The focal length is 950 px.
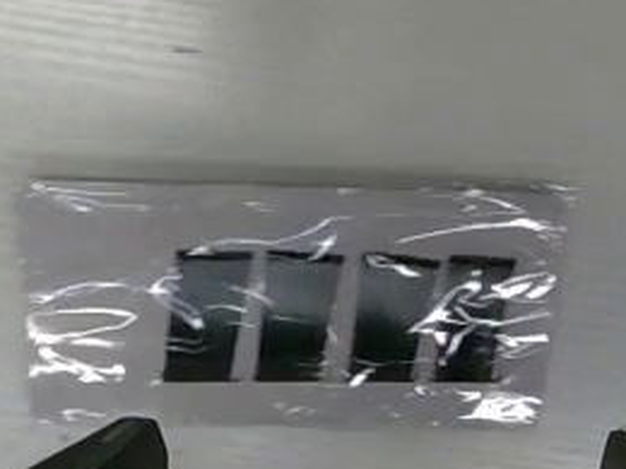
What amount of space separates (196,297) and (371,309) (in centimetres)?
5.6

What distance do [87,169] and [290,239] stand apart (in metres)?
0.06

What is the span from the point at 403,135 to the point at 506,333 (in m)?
0.07

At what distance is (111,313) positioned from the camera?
304mm

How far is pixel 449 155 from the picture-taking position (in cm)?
30.1

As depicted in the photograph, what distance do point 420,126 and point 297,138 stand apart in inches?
1.50

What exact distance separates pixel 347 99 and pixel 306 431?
0.361 feet

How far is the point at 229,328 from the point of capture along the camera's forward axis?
1.005 ft

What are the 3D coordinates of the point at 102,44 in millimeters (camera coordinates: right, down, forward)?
(-60, -54, 288)

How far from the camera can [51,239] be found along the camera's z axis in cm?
29.8

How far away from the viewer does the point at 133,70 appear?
29.0 cm

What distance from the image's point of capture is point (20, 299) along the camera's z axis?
0.30 metres

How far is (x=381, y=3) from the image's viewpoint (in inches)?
11.42

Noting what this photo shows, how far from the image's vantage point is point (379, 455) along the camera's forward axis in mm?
320

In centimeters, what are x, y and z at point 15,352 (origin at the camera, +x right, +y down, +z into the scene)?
(-9.3, 3.8, 30.5)

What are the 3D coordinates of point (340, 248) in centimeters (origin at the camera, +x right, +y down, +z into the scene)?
(0.9, 0.5, 30.3)

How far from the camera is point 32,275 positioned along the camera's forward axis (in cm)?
30.0
